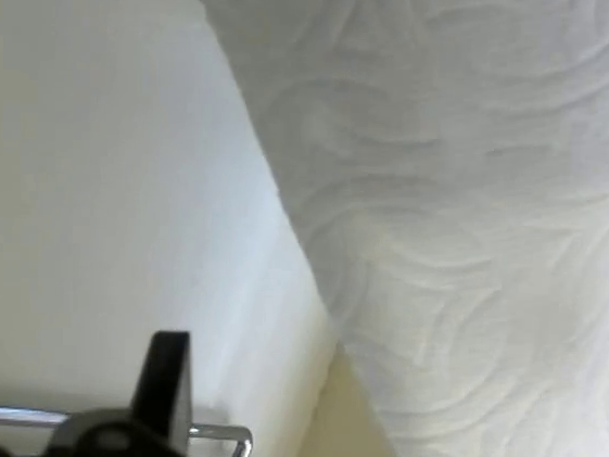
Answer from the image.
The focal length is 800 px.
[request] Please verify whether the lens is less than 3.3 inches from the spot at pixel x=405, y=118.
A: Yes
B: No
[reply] B
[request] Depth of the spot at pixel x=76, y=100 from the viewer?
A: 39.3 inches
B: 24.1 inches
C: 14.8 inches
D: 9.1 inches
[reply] D
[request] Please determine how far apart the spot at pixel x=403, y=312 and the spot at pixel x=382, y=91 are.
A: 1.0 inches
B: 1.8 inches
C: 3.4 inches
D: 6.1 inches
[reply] B
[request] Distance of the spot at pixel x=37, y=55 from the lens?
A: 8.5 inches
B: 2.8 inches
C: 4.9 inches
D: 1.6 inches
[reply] A
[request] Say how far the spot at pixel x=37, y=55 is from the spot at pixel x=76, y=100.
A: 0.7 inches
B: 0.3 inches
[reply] A
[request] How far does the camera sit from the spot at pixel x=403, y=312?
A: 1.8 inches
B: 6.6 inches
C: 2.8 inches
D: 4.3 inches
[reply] B
